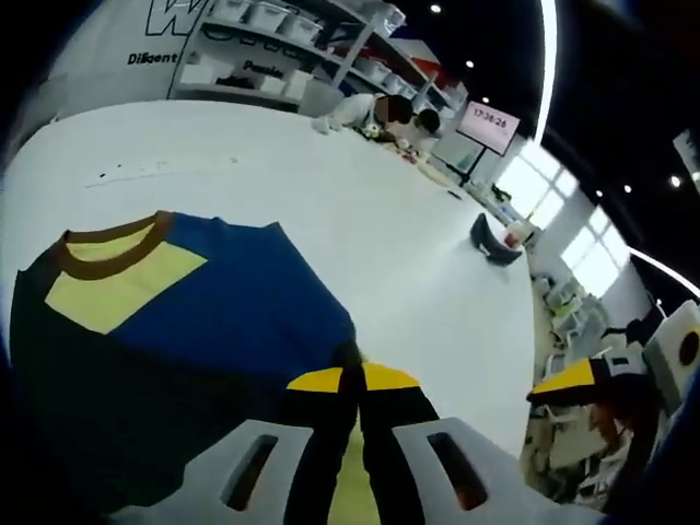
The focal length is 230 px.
From the camera's viewpoint, the closer of the garment near (209,313) and the white table near (360,208) is the garment.
Measured from the camera, the surface at (540,247) is 402.9 cm away.
Relative to the camera, the surface at (191,335) sits at a depth of 12.1 cm.
Measured from the camera, the surface at (434,159) is 171.3 cm away.
Between the surface at (504,319) and the surface at (363,190), the one lying at greater depth is the surface at (363,190).
